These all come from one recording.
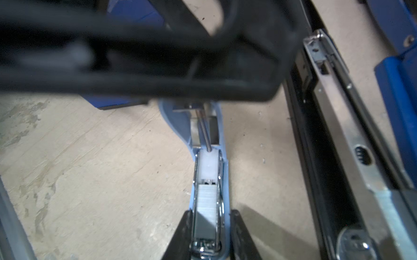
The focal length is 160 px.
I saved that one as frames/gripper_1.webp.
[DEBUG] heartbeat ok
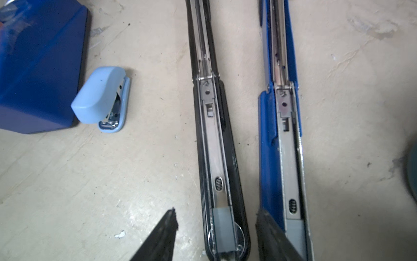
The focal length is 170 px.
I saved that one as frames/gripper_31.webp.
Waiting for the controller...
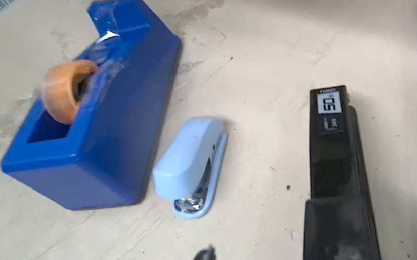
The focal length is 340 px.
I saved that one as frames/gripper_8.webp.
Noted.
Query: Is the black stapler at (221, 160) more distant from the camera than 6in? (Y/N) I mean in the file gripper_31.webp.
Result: N
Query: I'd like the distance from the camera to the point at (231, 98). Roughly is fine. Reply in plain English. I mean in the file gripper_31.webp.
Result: The depth is 7in.
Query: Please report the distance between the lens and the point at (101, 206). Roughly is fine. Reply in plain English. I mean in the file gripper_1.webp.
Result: 5in, roughly.
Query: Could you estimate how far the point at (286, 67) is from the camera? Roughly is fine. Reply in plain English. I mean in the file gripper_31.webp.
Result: Roughly 6in.
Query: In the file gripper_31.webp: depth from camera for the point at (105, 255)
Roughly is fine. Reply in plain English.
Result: I'd say 6in.
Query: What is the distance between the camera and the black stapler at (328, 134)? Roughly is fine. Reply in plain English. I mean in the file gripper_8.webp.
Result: About 7in.
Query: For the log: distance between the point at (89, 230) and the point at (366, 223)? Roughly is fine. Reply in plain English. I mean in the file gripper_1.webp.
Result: It comes to 7in.
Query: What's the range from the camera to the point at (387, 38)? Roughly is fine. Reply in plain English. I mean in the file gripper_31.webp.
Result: Roughly 6in.
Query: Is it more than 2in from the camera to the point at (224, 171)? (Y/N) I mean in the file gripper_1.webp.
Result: Y
